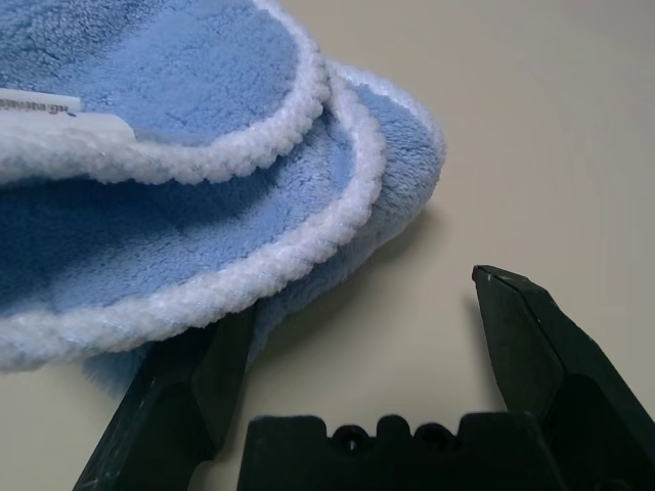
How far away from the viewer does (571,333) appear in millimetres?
82

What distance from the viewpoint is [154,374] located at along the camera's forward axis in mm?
75

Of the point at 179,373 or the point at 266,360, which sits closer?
the point at 179,373

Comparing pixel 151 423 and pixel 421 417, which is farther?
pixel 421 417

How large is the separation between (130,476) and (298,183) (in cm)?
6.4

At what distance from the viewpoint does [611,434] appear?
6.8 cm

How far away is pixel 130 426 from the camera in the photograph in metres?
0.07

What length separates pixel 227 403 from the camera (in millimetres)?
90

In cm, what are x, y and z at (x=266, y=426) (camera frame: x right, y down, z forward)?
(-0.9, 2.9, 6.5)

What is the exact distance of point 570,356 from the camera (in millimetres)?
77

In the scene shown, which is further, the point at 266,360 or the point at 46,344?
the point at 266,360

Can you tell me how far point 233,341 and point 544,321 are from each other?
0.225 ft

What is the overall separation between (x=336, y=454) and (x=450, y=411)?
67 millimetres

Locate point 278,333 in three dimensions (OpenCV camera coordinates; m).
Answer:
(-0.013, 0.027, 0.125)

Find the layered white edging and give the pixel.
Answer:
[255,142]

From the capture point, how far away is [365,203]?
0.09 m

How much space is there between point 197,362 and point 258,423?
0.02 metres

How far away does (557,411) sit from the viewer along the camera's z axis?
79 millimetres
